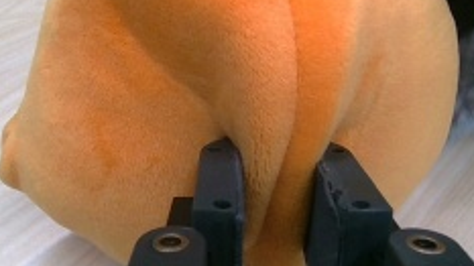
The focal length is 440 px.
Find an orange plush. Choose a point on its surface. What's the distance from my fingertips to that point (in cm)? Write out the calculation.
Where the fingertips would meet: pixel (271, 183), depth ≈ 11.4 cm
Orange plush: pixel (251, 63), depth ≈ 10.1 cm
Ahead = object depth - fingertip depth = 10.1 - 11.4 = -1.3 cm
Right of the fingertips ≈ -0.6 cm
Down from the fingertips ≈ -2.8 cm
Total distance = √(ahead² + right² + down²) = √((-1.3)² + (-0.6)² + (-2.8)²) = 3.1 cm
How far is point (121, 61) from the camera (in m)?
0.098
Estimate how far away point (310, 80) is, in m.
0.090
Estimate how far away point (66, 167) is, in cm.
11.3
